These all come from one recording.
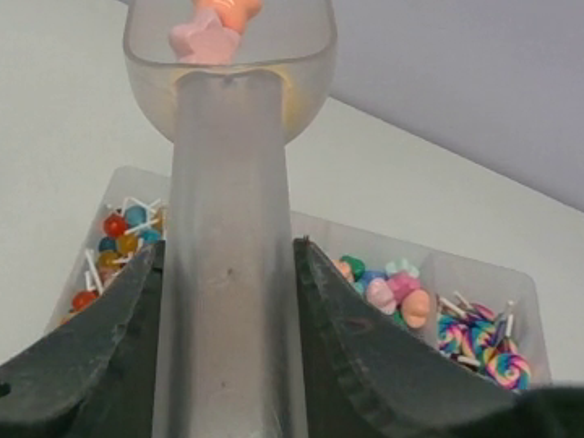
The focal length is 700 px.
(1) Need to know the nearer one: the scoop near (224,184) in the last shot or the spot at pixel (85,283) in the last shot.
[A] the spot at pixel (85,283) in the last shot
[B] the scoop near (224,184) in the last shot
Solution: B
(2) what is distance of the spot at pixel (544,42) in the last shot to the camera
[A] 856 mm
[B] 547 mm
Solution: B
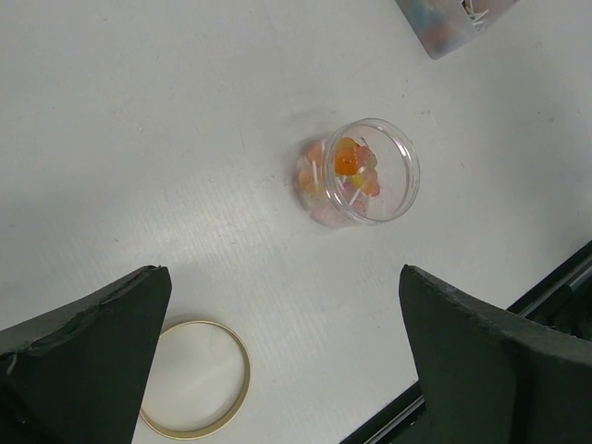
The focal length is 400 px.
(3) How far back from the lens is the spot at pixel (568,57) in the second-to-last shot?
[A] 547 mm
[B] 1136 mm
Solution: A
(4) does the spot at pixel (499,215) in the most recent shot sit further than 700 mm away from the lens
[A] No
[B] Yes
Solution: A
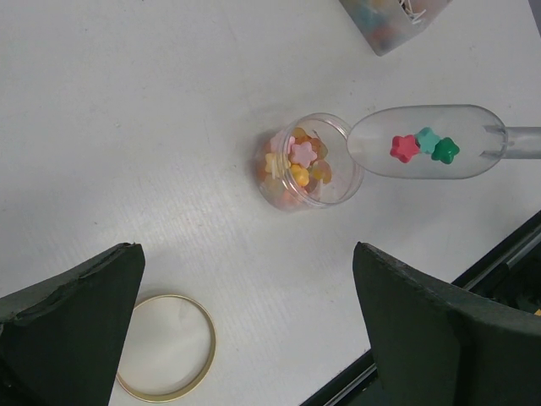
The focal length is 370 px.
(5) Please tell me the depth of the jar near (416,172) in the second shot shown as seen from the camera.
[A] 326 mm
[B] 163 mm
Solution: A
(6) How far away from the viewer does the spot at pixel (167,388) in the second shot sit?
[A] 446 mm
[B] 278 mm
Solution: B
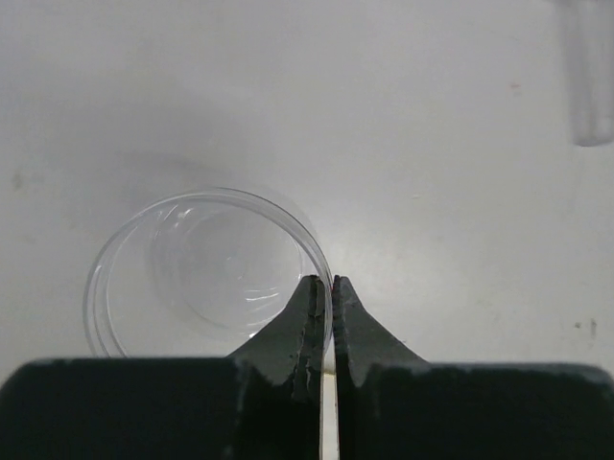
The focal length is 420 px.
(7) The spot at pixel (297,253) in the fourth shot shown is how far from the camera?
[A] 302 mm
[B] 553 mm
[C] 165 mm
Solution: A
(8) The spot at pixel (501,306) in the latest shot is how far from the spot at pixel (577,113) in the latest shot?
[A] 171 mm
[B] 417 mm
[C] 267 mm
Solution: A
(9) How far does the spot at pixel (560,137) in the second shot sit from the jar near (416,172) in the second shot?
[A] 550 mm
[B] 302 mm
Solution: B
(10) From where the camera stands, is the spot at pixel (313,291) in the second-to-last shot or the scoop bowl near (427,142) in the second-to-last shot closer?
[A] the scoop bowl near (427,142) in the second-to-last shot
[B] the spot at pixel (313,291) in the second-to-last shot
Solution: A
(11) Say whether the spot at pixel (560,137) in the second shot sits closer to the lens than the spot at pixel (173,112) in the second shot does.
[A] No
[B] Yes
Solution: A
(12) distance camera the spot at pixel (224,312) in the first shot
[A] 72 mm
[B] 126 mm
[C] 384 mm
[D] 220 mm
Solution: B
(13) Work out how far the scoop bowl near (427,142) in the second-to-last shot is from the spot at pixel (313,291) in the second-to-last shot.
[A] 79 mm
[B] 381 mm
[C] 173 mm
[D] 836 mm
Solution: C
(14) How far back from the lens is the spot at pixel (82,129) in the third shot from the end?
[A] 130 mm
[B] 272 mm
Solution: B
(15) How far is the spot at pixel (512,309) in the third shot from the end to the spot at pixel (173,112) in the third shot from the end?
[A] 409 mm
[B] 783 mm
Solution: A
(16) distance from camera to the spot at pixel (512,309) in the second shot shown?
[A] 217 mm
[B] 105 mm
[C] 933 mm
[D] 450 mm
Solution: D
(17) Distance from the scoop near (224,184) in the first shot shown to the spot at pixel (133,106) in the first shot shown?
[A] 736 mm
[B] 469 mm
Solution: B
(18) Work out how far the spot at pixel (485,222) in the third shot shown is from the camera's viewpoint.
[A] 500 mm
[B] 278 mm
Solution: A
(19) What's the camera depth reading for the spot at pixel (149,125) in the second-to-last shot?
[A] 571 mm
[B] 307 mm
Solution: B
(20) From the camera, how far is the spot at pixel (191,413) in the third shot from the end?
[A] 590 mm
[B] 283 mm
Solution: B
